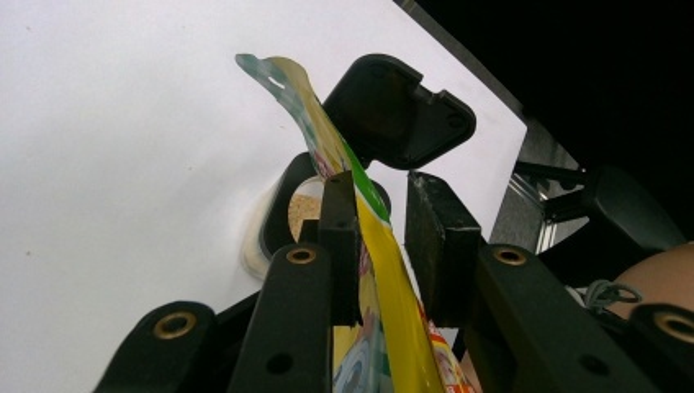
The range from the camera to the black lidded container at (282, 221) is 20.4 cm.
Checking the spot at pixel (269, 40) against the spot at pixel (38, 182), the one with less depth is the spot at pixel (38, 182).
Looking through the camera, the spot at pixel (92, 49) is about 26.1 cm away.
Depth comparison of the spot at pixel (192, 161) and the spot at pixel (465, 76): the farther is the spot at pixel (465, 76).
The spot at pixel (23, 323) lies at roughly 20.3 cm from the camera.
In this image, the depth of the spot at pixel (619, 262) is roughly 40.7 cm.
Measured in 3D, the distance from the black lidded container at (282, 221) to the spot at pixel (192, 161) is 11.2 cm.
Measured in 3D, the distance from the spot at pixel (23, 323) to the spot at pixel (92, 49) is 19.1 cm.
